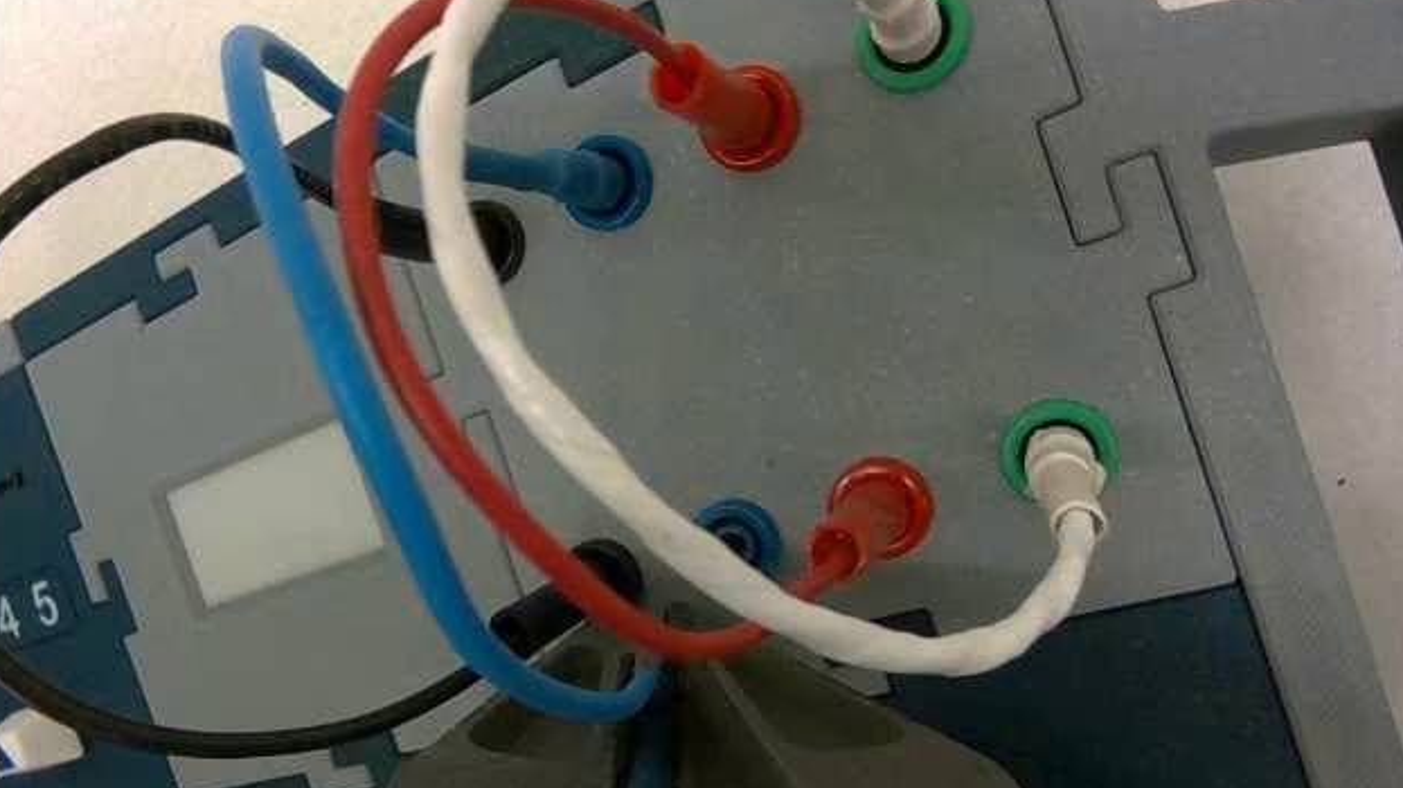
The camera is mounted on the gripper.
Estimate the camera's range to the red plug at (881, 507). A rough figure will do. 0.13 m
